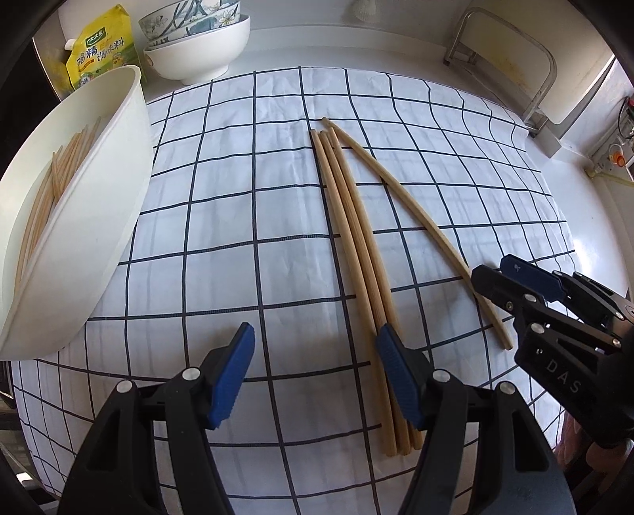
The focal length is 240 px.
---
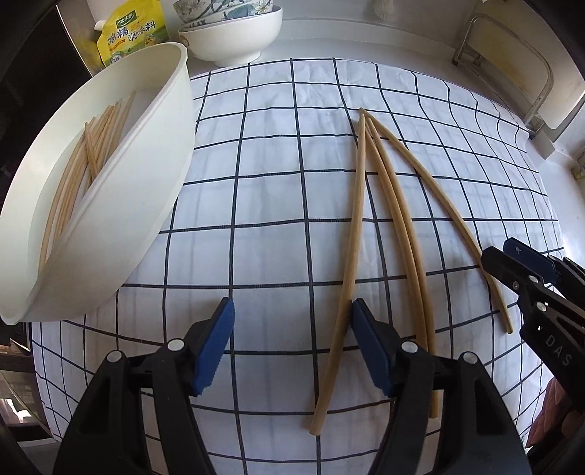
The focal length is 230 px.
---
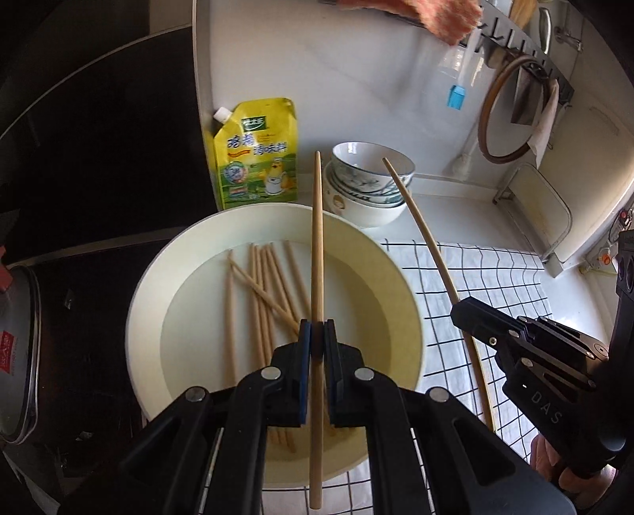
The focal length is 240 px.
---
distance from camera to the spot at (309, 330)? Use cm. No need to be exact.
11 cm.
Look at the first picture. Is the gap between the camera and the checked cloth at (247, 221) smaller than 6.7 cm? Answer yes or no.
No.
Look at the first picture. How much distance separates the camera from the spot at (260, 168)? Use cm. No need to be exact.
16 cm.
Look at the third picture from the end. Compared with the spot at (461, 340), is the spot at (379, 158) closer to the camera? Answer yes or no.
No.
